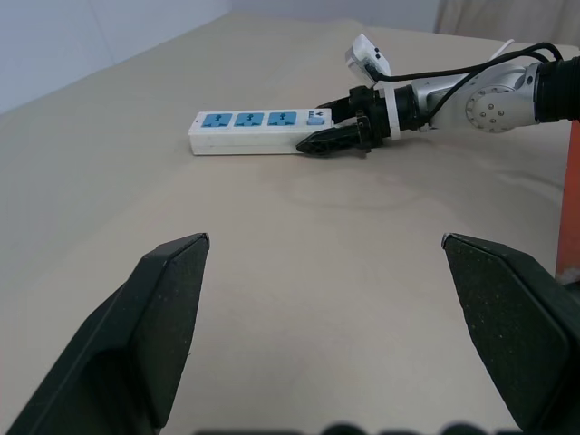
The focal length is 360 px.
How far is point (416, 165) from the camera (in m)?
0.406
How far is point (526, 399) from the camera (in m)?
0.068
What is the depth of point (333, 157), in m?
0.427
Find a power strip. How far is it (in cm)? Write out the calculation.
Pixel: (234, 131)
Edges: (189, 134), (318, 130)
Size in the image = sqrt((318 - 189)**2 + (134 - 130)**2) = 129 px
True size ~ 15.7 cm
Distance = focal length * true size / size in the image = 360 * 15.7 / 129 = 43.8 cm
